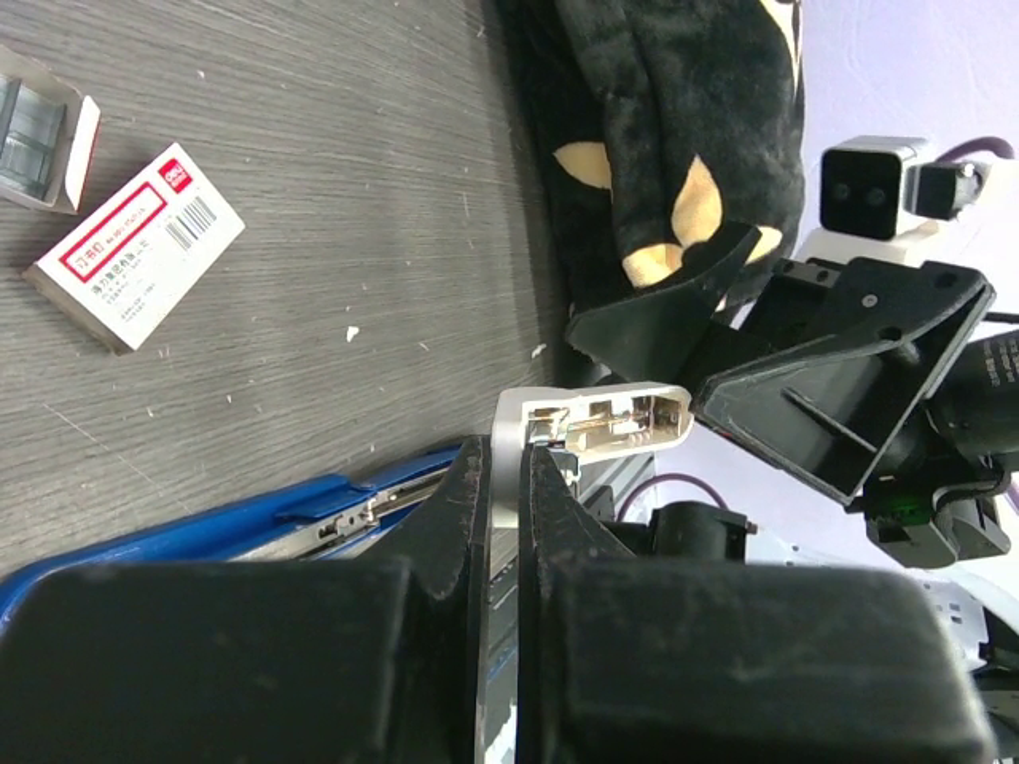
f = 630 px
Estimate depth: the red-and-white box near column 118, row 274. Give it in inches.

7.9

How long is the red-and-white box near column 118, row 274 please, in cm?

6.8

